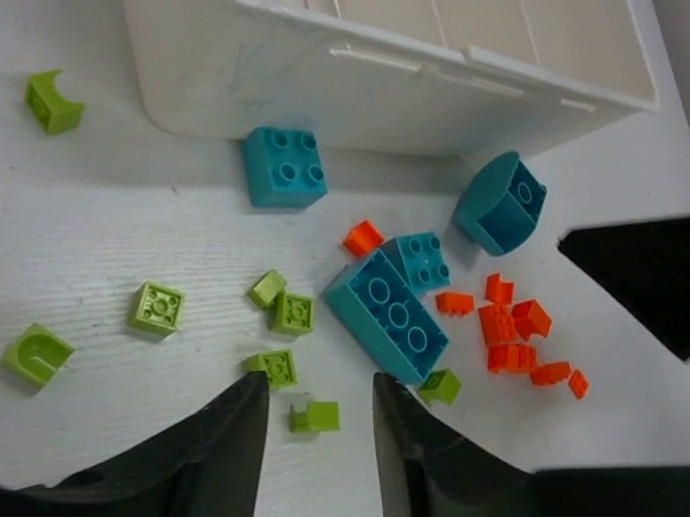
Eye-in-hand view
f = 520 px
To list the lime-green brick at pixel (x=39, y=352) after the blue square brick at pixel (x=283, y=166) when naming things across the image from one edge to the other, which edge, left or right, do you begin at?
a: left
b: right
b: right
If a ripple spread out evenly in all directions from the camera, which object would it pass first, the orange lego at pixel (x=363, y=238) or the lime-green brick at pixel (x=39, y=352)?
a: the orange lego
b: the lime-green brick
b: the lime-green brick
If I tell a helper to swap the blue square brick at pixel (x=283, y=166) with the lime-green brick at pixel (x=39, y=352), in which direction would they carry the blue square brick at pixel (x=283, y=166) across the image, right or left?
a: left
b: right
a: left
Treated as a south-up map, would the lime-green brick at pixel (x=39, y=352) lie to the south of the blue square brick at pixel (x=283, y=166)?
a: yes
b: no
b: no
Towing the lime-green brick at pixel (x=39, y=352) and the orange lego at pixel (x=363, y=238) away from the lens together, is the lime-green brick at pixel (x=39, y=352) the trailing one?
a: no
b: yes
b: yes
